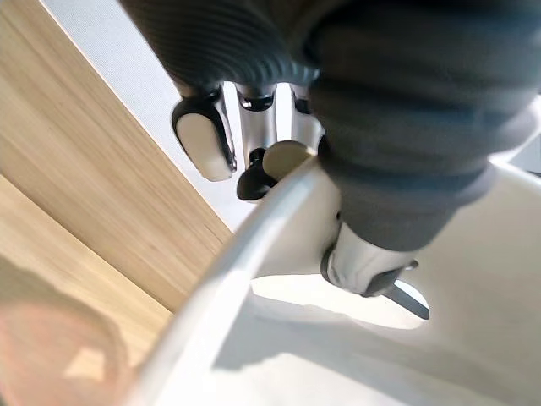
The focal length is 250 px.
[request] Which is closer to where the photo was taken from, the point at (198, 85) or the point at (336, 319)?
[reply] The point at (198, 85)
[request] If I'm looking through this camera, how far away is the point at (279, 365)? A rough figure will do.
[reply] ~10 cm
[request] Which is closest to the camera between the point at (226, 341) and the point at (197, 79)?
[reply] The point at (197, 79)
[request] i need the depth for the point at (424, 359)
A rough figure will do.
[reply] ~8 cm
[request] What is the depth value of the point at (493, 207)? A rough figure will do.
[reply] ~8 cm
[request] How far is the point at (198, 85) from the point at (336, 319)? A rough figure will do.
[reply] ~12 cm
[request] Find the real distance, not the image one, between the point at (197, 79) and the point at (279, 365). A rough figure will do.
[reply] ~10 cm
